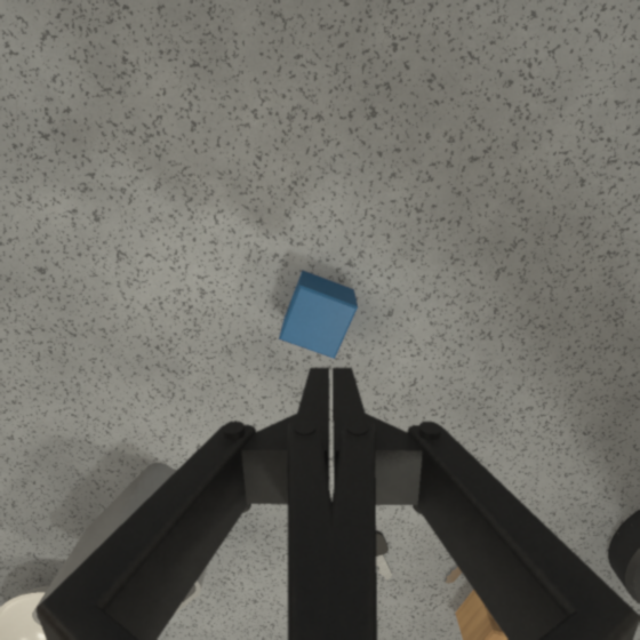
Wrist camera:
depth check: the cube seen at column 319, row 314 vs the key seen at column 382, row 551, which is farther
The key.
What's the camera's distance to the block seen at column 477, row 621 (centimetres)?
27.4 centimetres.
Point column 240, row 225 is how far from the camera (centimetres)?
19.7 centimetres.
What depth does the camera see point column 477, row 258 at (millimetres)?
202 millimetres.
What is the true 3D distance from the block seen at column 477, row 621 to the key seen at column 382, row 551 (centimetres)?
8.0 centimetres.
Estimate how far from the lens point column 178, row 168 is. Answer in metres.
0.188 metres.
